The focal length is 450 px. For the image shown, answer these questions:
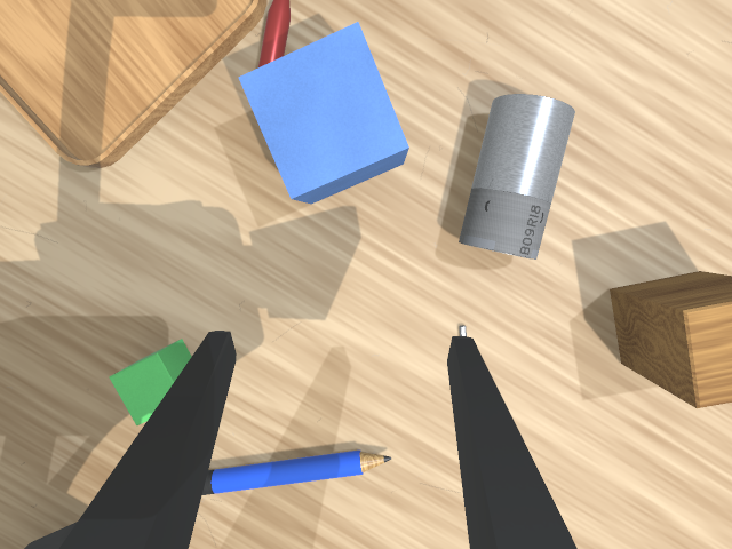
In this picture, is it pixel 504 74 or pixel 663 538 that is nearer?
pixel 504 74

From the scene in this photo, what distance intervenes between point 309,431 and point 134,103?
17.5 cm

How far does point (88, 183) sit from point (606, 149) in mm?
240

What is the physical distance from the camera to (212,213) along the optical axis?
214 millimetres

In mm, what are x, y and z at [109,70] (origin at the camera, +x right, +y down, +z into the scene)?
(-116, -93, 205)

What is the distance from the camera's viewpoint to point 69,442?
230 millimetres

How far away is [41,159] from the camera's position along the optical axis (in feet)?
0.702

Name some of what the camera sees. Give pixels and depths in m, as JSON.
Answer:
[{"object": "cube", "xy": [326, 116], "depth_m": 0.161}, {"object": "plug", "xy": [276, 32], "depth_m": 0.194}, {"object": "marker", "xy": [291, 471], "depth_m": 0.216}, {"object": "block", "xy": [678, 334], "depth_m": 0.163}, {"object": "battery", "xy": [517, 174], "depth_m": 0.174}]

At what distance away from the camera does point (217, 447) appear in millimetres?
227

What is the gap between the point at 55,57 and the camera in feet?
0.673

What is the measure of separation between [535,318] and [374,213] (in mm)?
91

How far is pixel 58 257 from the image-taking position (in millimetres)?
219

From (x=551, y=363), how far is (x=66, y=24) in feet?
0.891

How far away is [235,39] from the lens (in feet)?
0.656

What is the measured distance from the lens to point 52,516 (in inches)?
9.25

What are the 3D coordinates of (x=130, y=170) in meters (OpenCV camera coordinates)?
(-0.111, -0.049, 0.213)
